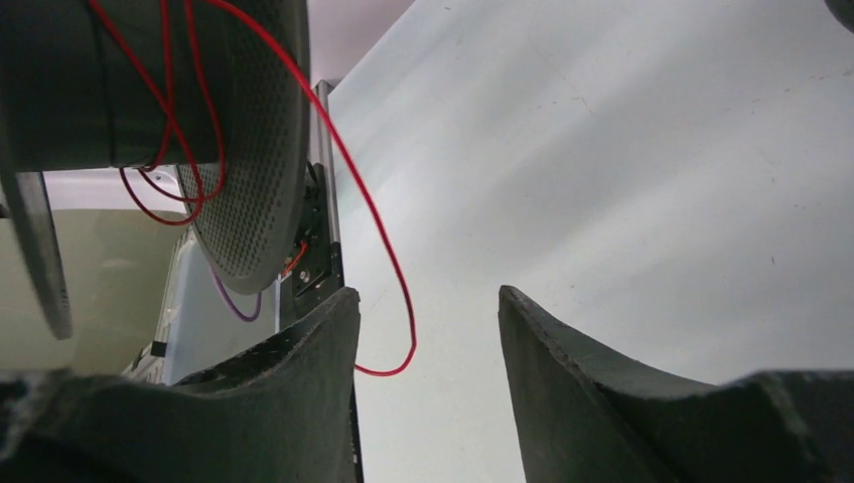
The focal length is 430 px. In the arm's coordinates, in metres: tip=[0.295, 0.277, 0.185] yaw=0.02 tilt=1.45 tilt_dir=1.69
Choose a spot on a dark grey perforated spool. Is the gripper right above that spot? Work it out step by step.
Dark grey perforated spool: at (244, 225)
Where the gripper would land: (613, 379)
Offset right in the picture ≈ -0.050 m
Offset up in the picture ≈ 0.026 m
Picture right, in the arm's axes = (cos(yaw), sin(yaw)) = (cos(0.02), sin(0.02)) = (1.000, 0.020)
Picture up, in the arm's axes = (-sin(yaw), cos(yaw)) = (-0.020, 1.000)
Move = offset right · picture right + offset up · picture up = -0.050 · (1.000, 0.020) + 0.026 · (-0.020, 1.000) = (-0.051, 0.025) m
Goal = tip + move = (0.295, 0.277) + (-0.051, 0.025) = (0.244, 0.302) m
Length of the move = √((-0.051)² + 0.025²) = 0.057 m
Lined up (within 0.02 m)? 0.057 ≥ 0.02, so no
